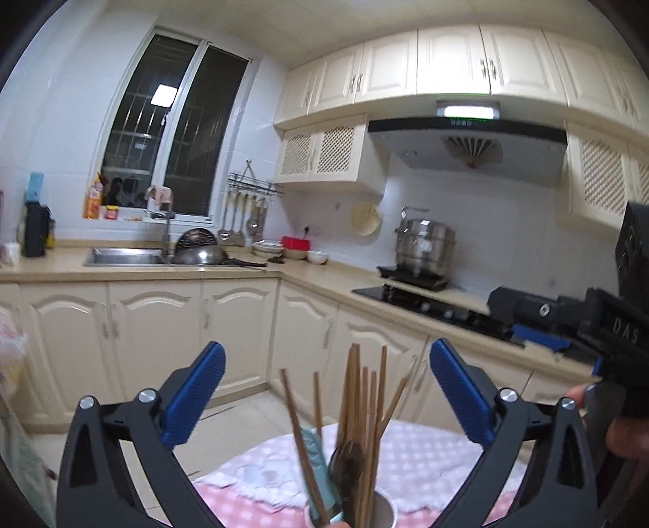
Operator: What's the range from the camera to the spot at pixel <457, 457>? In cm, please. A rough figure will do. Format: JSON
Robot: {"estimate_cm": 29}
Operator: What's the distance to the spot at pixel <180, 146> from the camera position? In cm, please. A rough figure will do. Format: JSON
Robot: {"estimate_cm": 125}
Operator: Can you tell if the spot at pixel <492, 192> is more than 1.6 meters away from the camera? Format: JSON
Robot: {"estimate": false}
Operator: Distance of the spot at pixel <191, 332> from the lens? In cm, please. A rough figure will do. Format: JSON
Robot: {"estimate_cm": 97}
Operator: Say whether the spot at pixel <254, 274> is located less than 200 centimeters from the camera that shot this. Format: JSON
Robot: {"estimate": true}
